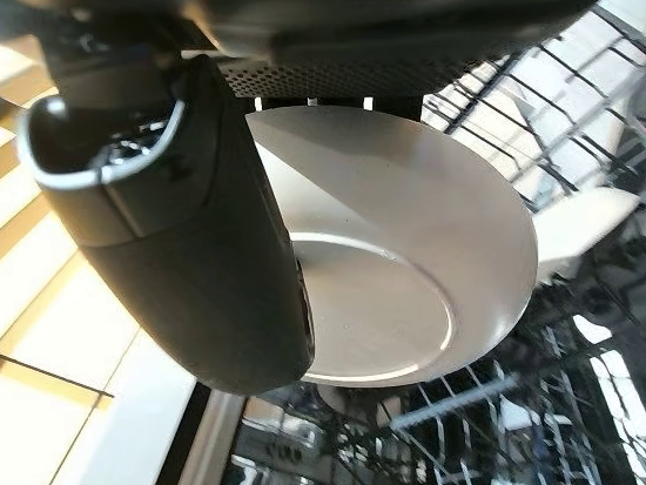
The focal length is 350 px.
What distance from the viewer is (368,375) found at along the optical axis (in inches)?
6.21

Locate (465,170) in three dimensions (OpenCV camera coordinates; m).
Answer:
(0.043, -0.022, 0.108)

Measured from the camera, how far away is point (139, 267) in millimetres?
56

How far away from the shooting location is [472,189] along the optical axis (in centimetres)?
10.9

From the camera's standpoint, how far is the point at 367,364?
0.151 metres

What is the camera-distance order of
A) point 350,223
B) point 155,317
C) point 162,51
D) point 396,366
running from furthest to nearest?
point 396,366, point 350,223, point 155,317, point 162,51

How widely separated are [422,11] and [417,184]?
0.060m

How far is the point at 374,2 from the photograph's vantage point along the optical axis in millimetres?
45

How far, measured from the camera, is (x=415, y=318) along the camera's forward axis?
0.128 meters

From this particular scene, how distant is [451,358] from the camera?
0.142 metres

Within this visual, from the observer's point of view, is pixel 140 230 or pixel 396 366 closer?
pixel 140 230

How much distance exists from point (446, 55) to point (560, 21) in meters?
0.015

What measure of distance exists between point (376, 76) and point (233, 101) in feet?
0.095

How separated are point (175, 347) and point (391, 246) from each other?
0.063 m

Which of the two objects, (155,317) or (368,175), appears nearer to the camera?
(155,317)

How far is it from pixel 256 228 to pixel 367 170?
0.160 feet

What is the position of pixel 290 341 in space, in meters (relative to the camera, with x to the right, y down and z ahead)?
(-0.008, 0.023, 0.082)

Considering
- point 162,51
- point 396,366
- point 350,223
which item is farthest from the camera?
point 396,366

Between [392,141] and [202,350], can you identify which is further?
[392,141]

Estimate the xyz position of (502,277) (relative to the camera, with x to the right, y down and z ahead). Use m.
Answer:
(0.059, 0.012, 0.119)

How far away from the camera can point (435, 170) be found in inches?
4.11

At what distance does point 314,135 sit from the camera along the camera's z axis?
9.8cm

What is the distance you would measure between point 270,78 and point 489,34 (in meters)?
0.040
